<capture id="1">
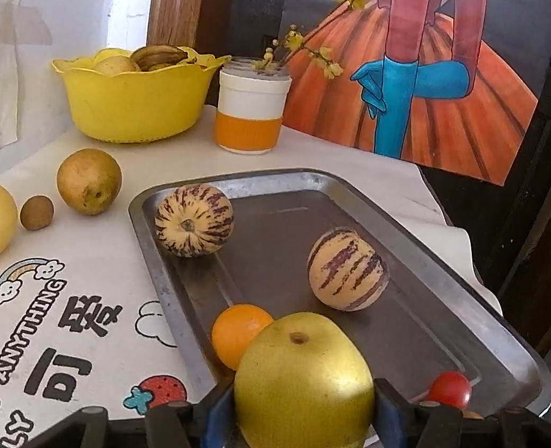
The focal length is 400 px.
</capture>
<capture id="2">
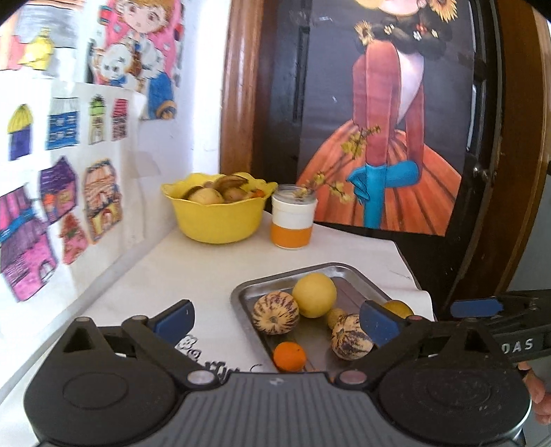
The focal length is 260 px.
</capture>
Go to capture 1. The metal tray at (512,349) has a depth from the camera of 20.8 centimeters.
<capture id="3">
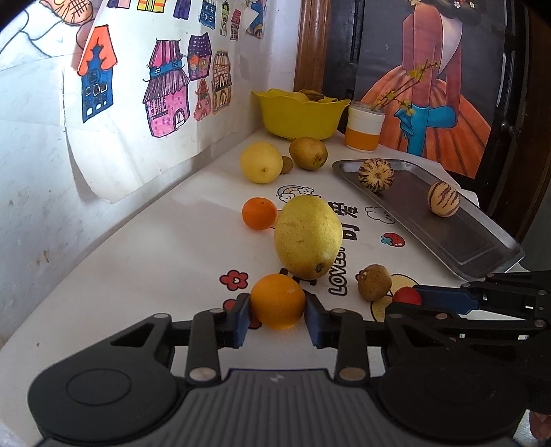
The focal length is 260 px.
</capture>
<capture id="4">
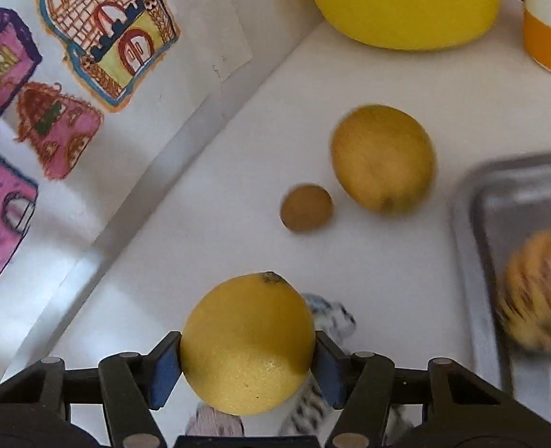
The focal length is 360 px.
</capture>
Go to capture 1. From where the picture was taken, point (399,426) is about 9.1 centimeters away.
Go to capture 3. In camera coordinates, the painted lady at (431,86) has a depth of 64.5 centimeters.
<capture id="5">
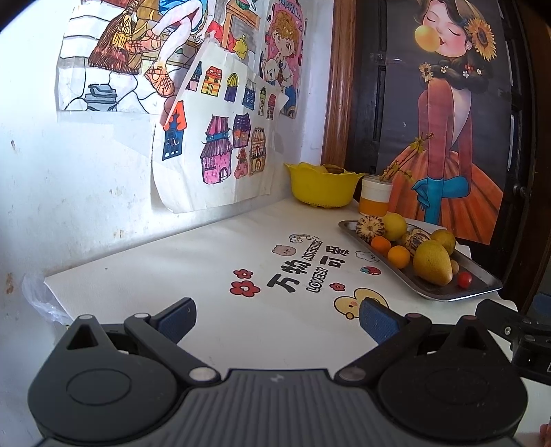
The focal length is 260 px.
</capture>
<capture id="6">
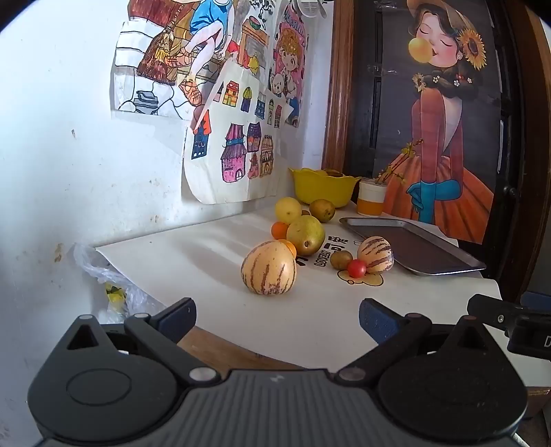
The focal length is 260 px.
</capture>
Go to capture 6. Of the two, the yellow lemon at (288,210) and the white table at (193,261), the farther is the yellow lemon.
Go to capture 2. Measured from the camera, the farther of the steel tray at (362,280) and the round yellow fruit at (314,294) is the steel tray.
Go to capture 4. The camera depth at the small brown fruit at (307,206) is 18.5 centimeters.
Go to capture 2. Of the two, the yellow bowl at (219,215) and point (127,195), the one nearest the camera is point (127,195).
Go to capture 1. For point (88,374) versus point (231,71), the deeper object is point (231,71).
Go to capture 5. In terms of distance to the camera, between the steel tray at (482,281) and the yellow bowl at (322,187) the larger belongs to the yellow bowl.
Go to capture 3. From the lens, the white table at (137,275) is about 16.3 centimeters away.
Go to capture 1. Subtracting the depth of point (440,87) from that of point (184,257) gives -46.6 centimeters.
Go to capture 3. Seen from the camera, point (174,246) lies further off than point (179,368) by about 8.3 centimeters.
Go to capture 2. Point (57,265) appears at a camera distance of 20.8 centimeters.
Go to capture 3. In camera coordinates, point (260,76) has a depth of 50.6 centimeters.
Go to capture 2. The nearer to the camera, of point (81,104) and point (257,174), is point (81,104).
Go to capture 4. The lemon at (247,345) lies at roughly 11.0 centimeters from the camera.
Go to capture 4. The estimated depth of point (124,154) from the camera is 21.0 centimeters.
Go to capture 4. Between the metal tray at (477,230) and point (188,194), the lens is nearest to the metal tray at (477,230).
